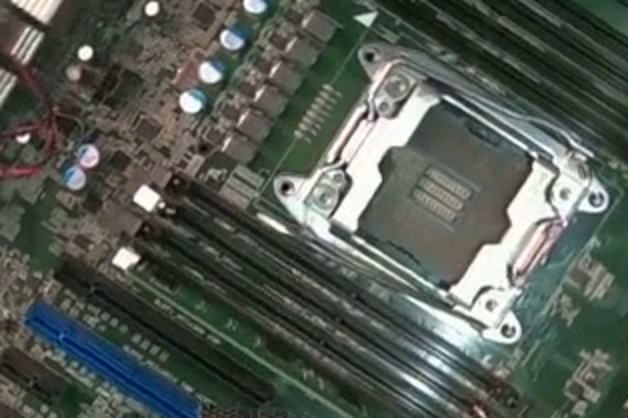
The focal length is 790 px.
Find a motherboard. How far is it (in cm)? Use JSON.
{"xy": [393, 189], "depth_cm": 28.2}
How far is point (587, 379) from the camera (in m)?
0.283
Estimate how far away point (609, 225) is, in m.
0.281
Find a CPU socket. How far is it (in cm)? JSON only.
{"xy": [445, 193], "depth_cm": 28.2}
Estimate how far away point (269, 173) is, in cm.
28.7
